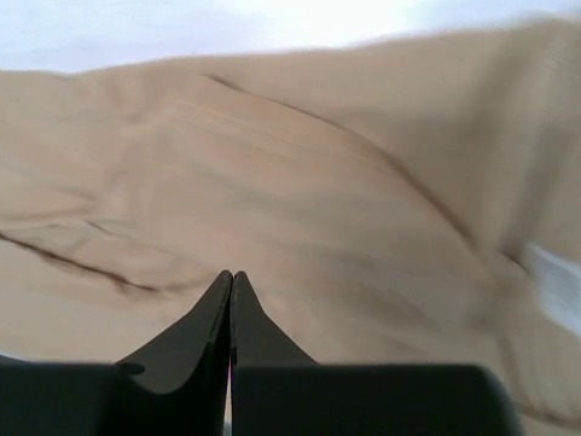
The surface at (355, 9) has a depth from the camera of 19.1 cm.
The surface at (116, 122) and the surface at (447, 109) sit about 15.9 cm from each other.
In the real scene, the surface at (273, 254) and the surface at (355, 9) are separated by 11.5 cm, point to point.
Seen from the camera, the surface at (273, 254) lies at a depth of 23.4 cm.
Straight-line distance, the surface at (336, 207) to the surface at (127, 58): 12.6 cm.
